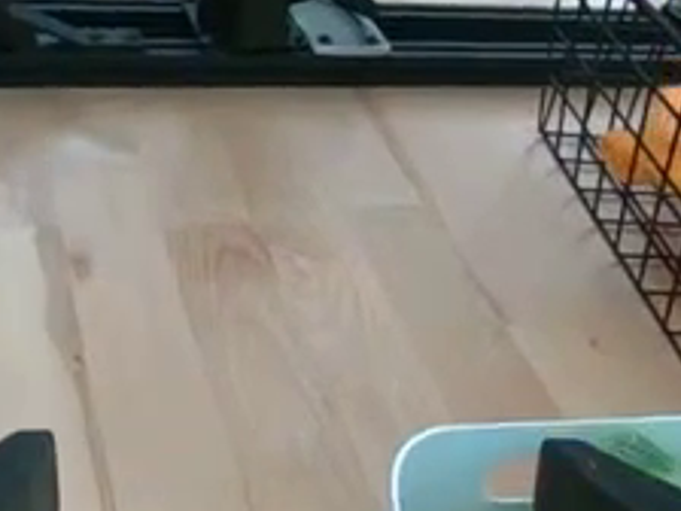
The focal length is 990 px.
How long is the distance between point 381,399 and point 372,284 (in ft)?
0.236

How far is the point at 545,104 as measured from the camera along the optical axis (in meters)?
0.614

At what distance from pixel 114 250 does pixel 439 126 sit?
0.737ft

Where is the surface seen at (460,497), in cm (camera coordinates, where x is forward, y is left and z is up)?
(28.7, -3.3, -7.0)

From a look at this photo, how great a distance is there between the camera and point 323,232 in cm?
47.2

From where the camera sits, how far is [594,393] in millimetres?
424

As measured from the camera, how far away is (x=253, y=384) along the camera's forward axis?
15.12 inches

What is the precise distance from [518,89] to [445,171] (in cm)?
11.9

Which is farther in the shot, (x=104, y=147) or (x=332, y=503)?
(x=104, y=147)

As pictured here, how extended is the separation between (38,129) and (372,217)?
6.91 inches

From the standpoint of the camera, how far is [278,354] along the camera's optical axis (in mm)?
401

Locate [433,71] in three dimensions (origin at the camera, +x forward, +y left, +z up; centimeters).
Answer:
(60.6, -5.2, 10.9)

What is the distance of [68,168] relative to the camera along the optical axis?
47.1 centimetres

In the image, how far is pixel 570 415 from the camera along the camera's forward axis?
41.0cm

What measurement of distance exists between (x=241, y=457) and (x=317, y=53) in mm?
291

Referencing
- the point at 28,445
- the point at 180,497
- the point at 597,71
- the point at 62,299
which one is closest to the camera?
the point at 28,445

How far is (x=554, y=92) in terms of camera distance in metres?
0.630

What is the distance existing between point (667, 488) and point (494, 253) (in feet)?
1.297

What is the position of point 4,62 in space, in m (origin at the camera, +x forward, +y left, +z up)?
(0.509, 0.179, 0.103)

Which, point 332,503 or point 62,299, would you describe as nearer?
point 332,503

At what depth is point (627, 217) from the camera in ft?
1.762

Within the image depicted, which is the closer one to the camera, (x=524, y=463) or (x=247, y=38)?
(x=524, y=463)

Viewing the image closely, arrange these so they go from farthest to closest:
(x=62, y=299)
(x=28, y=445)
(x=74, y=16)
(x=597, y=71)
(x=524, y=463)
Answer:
(x=597, y=71) → (x=74, y=16) → (x=62, y=299) → (x=524, y=463) → (x=28, y=445)
